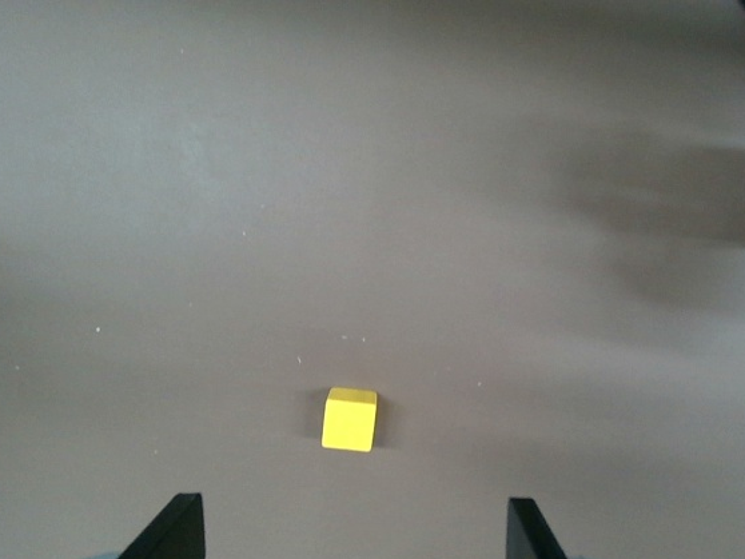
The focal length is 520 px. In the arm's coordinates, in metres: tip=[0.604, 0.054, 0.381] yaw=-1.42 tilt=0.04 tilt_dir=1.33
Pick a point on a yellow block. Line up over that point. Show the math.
Yellow block: at (351, 407)
Spot straight below the gripper: (393, 341)
Offset right in the image ≈ -0.039 m
Offset up in the image ≈ -0.057 m
Image right, in the arm's axes = (cos(yaw), sin(yaw)) = (cos(-1.42), sin(-1.42)) = (0.150, -0.989)
Image up, in the arm's axes = (-sin(yaw), cos(yaw)) = (0.989, 0.150)
Move = offset right × image right + offset up × image up = -0.039 × (0.150, -0.989) + (-0.057) × (0.989, 0.150) = (-0.062, 0.030) m
Goal = tip + move = (0.604, 0.054) + (-0.062, 0.030) = (0.542, 0.084) m
Length of the move = √((-0.062)² + 0.030²) = 0.069 m
Lined up before moving (within 0.02 m)? 0.069 ≥ 0.02, so no
